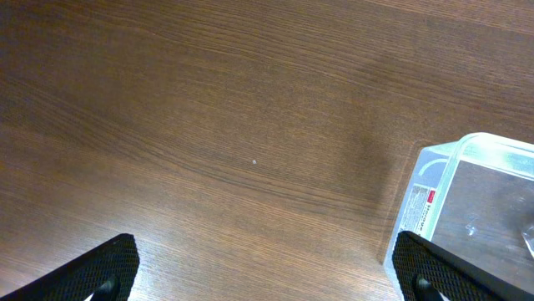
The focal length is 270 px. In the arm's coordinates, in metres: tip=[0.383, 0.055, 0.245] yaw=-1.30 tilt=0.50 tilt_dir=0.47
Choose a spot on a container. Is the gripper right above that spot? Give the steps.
Container: pixel (468, 205)
Where the gripper would land: (288, 183)
Gap right in the image ≈ 0.218 m
Gap up in the image ≈ -0.023 m
Image right, in the arm's axes = (cos(yaw), sin(yaw)) = (cos(-1.30), sin(-1.30)) = (0.267, -0.964)
Image up, in the arm's axes = (-sin(yaw), cos(yaw)) = (0.964, 0.267)
Move = gap right · image right + gap up · image up = 0.218 · (0.267, -0.964) + (-0.023) · (0.964, 0.267) = (0.036, -0.216) m
New position = tip + move = (0.383, 0.055) + (0.036, -0.216) = (0.419, -0.161) m
Length of the move = √(0.036² + (-0.216)²) = 0.219 m
Lined up (within 0.02 m)? 0.219 ≥ 0.02, so no
